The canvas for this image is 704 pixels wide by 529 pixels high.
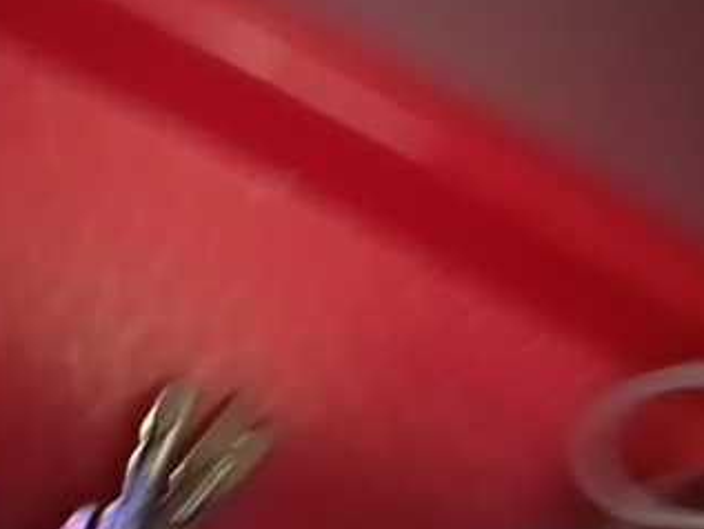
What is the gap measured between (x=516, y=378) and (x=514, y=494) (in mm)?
18

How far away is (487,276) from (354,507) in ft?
0.132

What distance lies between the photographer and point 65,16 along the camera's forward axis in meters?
0.100

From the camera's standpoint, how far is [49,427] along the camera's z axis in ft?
0.312

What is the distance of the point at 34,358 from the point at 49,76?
4.0cm

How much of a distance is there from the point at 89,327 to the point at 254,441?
0.029 metres

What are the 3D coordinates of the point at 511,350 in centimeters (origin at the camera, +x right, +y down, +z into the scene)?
(2.5, 1.3, 11.9)

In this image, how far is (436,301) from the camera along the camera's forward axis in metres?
0.116

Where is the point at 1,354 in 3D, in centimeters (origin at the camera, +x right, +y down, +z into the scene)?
(-4.8, 1.2, 9.4)

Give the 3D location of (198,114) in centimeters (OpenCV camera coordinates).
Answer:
(-2.2, -2.2, 10.6)

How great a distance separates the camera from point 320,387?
11.0cm

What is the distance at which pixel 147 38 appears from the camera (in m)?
0.103

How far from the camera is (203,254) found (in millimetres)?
106

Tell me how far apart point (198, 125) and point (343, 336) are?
3.8cm

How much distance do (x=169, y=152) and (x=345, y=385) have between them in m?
0.043

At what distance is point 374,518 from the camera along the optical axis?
0.111 m

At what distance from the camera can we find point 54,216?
9.9 centimetres

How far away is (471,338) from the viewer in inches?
4.63
